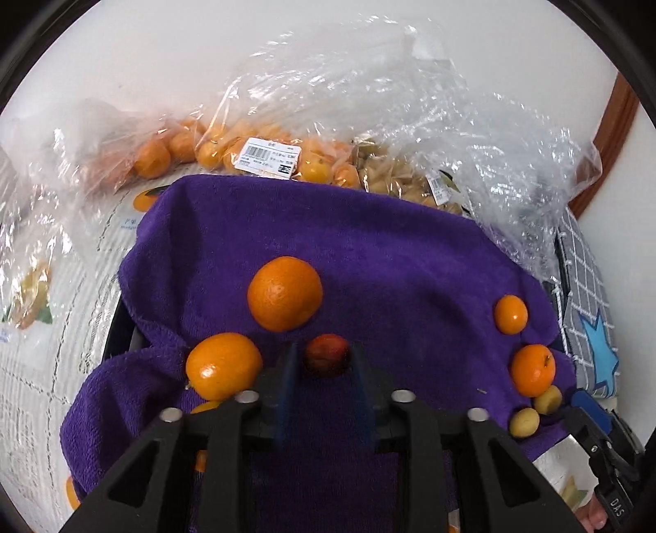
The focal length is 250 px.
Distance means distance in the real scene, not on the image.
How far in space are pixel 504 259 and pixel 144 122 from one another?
0.391m

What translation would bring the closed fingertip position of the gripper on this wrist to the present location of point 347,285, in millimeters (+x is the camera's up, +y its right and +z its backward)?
(34, 16, -40)

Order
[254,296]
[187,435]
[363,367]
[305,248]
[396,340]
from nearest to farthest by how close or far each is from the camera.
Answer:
[187,435], [363,367], [254,296], [396,340], [305,248]

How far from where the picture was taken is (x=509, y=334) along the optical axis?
173 millimetres

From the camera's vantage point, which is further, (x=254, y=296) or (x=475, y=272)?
(x=475, y=272)

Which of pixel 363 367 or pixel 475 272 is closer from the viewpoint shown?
pixel 363 367

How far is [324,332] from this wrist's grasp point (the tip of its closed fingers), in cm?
1.7

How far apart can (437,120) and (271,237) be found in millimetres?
215

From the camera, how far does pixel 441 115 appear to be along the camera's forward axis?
0.667ft

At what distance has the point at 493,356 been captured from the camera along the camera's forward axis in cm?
15.9

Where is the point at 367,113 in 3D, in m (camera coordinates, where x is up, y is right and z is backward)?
(0.186, 0.047, -0.226)

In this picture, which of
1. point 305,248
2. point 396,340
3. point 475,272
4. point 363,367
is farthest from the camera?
point 475,272

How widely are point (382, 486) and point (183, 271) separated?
16.9 cm

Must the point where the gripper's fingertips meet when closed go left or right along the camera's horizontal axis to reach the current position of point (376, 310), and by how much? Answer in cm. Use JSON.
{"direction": "right", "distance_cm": 3.5}

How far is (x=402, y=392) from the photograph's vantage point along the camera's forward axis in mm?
80

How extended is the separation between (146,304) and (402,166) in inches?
9.62

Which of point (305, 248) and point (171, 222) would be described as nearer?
point (171, 222)

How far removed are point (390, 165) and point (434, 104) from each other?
0.313 ft

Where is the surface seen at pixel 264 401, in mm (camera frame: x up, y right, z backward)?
(-39, -20, -75)

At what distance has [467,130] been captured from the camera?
0.652 ft

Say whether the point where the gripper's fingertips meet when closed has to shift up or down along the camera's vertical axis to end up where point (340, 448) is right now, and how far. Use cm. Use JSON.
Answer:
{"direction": "down", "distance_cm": 5.0}

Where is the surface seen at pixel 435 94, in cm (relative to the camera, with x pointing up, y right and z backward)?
(20.8, 12.1, -19.8)

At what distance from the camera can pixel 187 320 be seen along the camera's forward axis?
0.128 metres

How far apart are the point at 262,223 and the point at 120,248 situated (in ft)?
0.393

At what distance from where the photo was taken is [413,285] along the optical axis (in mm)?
184

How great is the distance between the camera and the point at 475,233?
20.3 cm

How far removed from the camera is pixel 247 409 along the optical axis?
7.1cm
